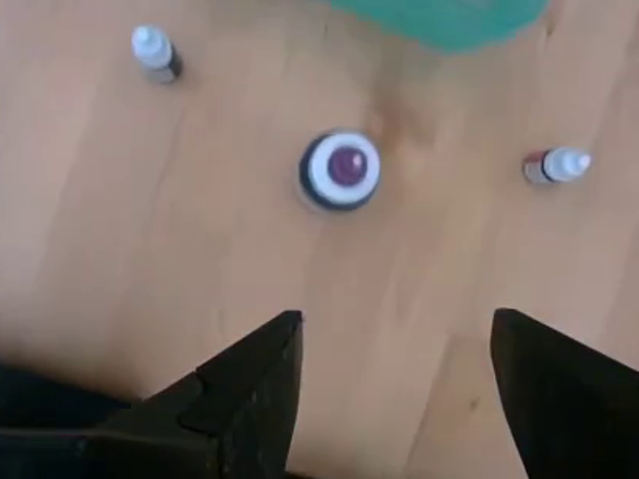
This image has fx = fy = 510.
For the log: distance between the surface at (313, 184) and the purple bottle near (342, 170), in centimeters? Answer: Best guess: 1.9 centimeters.
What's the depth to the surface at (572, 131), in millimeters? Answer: I'd say 313 millimeters.
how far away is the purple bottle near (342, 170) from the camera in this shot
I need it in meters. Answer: Depth: 0.253 meters.
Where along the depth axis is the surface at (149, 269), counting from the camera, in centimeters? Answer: Around 28.4 centimeters.
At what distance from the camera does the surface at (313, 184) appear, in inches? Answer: It's about 10.4 inches away.
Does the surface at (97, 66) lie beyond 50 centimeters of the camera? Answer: no
